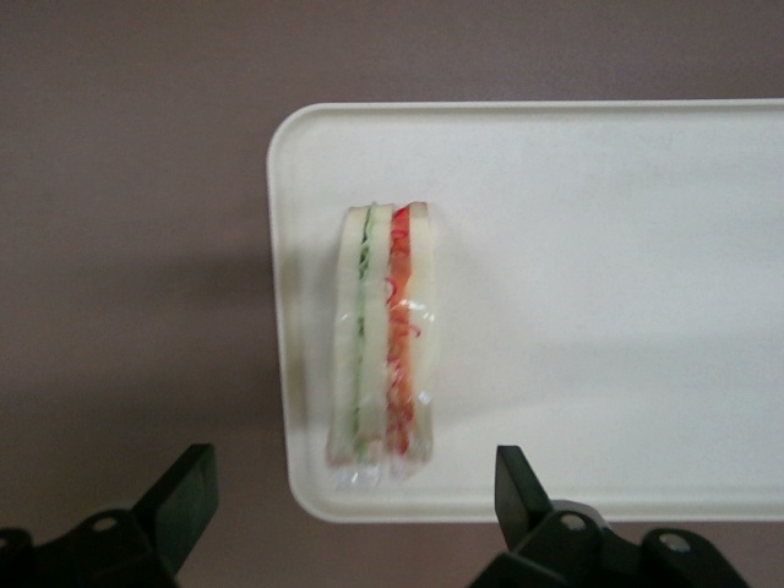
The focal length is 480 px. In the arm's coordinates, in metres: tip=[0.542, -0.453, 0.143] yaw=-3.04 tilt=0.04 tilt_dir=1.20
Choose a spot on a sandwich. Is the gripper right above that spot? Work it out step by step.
Sandwich: at (381, 337)
Where the gripper would land: (369, 392)
Offset right in the image ≈ 0.005 m
Offset up in the image ≈ 0.021 m
Image right, in the arm's axes = (cos(yaw), sin(yaw)) = (cos(-3.04), sin(-3.04)) = (-0.995, -0.101)
Image up, in the arm's axes = (-sin(yaw), cos(yaw)) = (0.101, -0.995)
Move = offset right · image right + offset up · image up = 0.005 · (-0.995, -0.101) + 0.021 · (0.101, -0.995) = (-0.003, -0.021) m
Target = tip + move = (0.542, -0.453) + (-0.003, -0.021) = (0.539, -0.474) m
Distance to move = √((-0.003)² + (-0.021)²) = 0.021 m
Lined up (within 0.02 m)? 0.021 ≥ 0.02, so no
